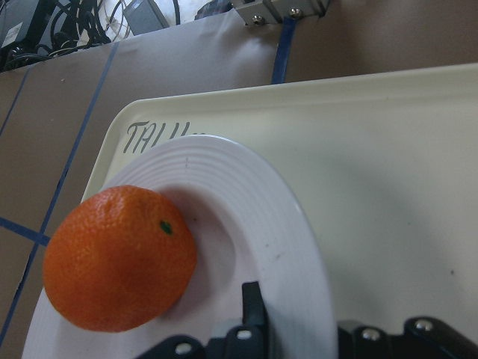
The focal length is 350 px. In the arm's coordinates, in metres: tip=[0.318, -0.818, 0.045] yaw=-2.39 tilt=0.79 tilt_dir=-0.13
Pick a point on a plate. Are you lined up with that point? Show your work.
Plate: at (246, 220)
Spot straight below the gripper: (293, 313)
Error right in the image ≈ 0.012 m (measured parallel to the ground, though from here the point appears left of the landing spot)
Error up in the image ≈ 0.028 m
Image right, in the arm's axes = (cos(yaw), sin(yaw)) = (cos(-2.39), sin(-2.39)) = (-0.731, -0.683)
Image up, in the arm's axes = (-sin(yaw), cos(yaw)) = (0.683, -0.731)
Move = error right × image right + error up × image up = 0.012 × (-0.731, -0.683) + 0.028 × (0.683, -0.731) = (0.010, -0.029) m
New position = tip + move = (0.318, -0.818) + (0.010, -0.029) = (0.328, -0.847) m
Length of the move = √(0.010² + (-0.029)²) = 0.031 m
Lined up (within 0.02 m)? 0.031 ≥ 0.02, so no
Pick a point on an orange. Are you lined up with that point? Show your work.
Orange: at (120, 259)
Spot straight below the gripper: (293, 313)
Error right in the image ≈ -0.049 m
Error up in the image ≈ 0.020 m
Image right, in the arm's axes = (cos(yaw), sin(yaw)) = (cos(-2.39), sin(-2.39)) = (-0.731, -0.683)
Image up, in the arm's axes = (-sin(yaw), cos(yaw)) = (0.683, -0.731)
Move = error right × image right + error up × image up = -0.049 × (-0.731, -0.683) + 0.020 × (0.683, -0.731) = (0.049, 0.019) m
New position = tip + move = (0.318, -0.818) + (0.049, 0.019) = (0.367, -0.799) m
Length of the move = √(0.049² + 0.019²) = 0.053 m
Lined up (within 0.02 m)? 0.053 ≥ 0.02, so no
